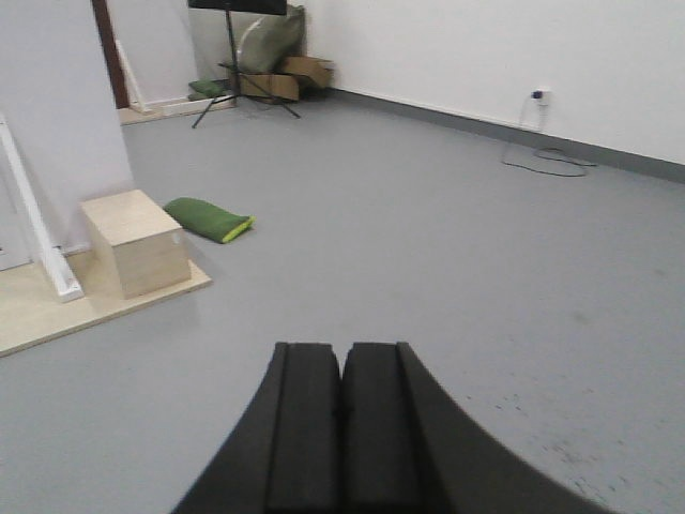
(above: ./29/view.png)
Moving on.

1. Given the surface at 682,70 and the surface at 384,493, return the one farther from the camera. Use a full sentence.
Seen from the camera, of the surface at 682,70 and the surface at 384,493 the further one is the surface at 682,70.
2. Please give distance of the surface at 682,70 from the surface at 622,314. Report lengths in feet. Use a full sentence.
The surface at 682,70 and the surface at 622,314 sit about 5.2 feet from each other.
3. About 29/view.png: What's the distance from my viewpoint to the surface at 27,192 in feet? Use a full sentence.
The range from the camera to the surface at 27,192 is 5.9 feet.
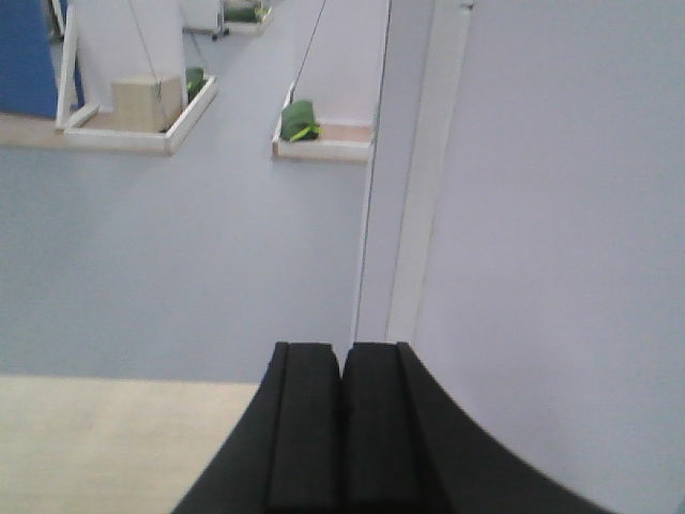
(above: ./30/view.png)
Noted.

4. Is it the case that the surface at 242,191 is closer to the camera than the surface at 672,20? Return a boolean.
False
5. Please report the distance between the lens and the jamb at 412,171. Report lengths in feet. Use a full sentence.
The jamb at 412,171 is at a depth of 1.6 feet.
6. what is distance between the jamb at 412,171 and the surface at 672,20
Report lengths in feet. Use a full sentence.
The direct distance between the jamb at 412,171 and the surface at 672,20 works out to 0.7 feet.
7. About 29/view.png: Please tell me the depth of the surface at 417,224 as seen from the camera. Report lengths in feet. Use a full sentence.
The distance between the lens and the surface at 417,224 is 7.8 feet.
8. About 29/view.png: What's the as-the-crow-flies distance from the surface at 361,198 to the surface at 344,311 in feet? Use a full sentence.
The direct distance between the surface at 361,198 and the surface at 344,311 works out to 3.3 feet.
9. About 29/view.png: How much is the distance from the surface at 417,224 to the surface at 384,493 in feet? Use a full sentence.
The estimated distance from the surface at 384,493 to the surface at 417,224 is 7.6 feet.
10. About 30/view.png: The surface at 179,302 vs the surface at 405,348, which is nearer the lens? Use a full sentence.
Of the surface at 179,302 and the surface at 405,348, the lower depth value goes to the surface at 405,348.
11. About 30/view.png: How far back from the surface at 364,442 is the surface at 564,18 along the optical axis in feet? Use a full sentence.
Relative to the camera, the surface at 564,18 is deeper than the surface at 364,442 by 1.1 feet.
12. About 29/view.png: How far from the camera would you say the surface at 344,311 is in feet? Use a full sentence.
From where the picture was taken, the surface at 344,311 is about 5.8 feet away.
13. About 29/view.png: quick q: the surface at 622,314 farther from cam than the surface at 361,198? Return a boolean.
False
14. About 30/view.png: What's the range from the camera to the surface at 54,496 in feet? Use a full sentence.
The surface at 54,496 is at a depth of 3.7 feet.
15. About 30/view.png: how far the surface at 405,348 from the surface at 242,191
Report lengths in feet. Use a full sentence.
A string stretched from the surface at 405,348 to the surface at 242,191 would measure 7.9 feet.
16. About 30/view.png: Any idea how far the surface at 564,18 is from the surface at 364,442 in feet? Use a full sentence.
Going straight from the surface at 564,18 to the surface at 364,442 covers 1.4 feet.
